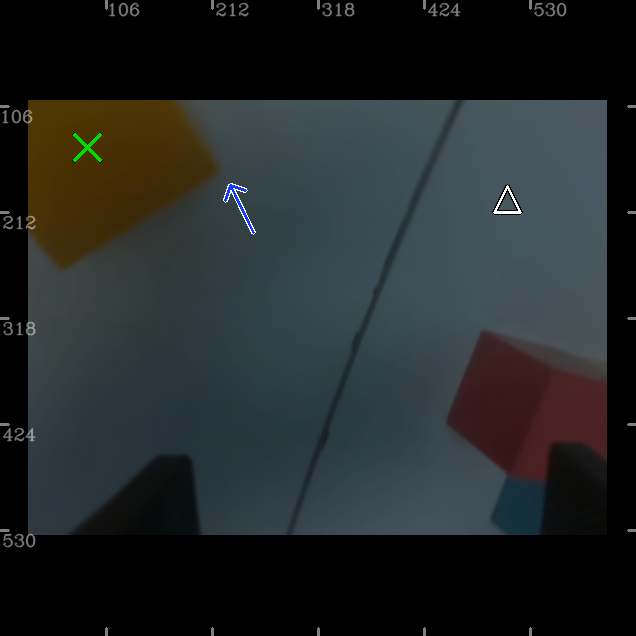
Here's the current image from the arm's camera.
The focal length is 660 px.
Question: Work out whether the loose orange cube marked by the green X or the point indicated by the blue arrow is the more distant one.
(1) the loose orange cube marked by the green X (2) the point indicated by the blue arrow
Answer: (2)

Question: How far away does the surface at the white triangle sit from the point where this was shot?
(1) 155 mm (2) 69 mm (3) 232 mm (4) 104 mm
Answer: (3)

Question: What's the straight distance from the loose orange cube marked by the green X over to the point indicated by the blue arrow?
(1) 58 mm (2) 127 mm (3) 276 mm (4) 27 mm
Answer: (1)

